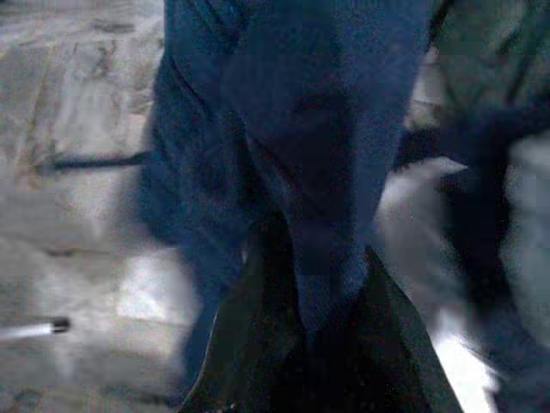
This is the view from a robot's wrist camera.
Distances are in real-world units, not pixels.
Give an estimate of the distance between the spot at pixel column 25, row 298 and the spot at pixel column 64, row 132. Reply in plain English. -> Looks like 48.0 cm.
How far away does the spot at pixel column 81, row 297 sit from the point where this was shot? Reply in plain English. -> That's 77.8 cm.
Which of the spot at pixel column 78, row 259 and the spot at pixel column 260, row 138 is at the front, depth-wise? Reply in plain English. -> The spot at pixel column 260, row 138 is closer.
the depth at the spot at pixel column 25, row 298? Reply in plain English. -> About 78.1 cm.
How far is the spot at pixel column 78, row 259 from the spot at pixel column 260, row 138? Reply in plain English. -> It comes to 90.5 cm.
